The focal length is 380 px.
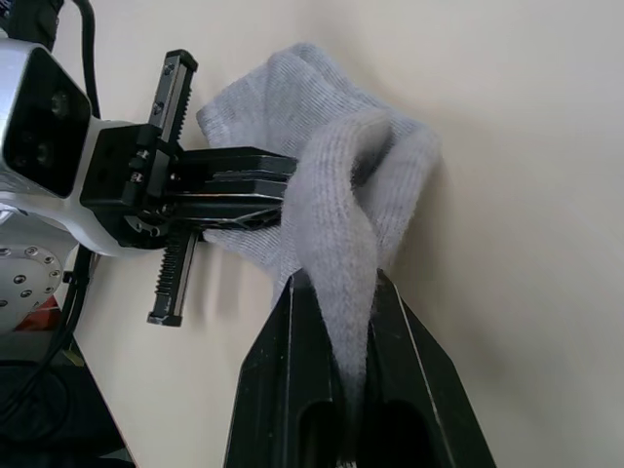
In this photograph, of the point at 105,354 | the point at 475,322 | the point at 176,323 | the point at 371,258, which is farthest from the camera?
the point at 105,354

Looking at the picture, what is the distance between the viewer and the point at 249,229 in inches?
6.66

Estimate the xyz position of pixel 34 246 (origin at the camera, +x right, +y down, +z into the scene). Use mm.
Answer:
(-159, 9, 215)

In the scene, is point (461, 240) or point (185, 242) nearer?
point (461, 240)

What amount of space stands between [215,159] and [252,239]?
1.49 inches

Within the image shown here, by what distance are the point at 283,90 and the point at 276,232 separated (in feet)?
0.20

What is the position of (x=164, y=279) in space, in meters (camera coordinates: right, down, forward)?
(-0.069, 0.023, 0.177)

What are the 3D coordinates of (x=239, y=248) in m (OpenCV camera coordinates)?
(-0.034, 0.008, 0.175)

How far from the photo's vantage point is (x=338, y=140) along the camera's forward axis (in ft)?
0.26

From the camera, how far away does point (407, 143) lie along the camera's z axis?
0.11m

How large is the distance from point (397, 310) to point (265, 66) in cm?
14.8

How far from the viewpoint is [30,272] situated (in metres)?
0.22

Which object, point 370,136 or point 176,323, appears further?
point 176,323

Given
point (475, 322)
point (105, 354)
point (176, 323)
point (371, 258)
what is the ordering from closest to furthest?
1. point (371, 258)
2. point (475, 322)
3. point (176, 323)
4. point (105, 354)

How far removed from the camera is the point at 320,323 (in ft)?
0.21

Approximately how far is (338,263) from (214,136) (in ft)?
0.48

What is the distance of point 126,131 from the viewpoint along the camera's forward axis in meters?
0.16

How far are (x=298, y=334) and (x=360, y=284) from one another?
0.01 metres

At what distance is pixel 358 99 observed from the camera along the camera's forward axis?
14.0cm

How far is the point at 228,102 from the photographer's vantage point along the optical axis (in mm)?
189

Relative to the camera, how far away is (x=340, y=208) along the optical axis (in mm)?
73

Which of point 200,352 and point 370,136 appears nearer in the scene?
point 370,136

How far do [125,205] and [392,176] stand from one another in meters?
0.10
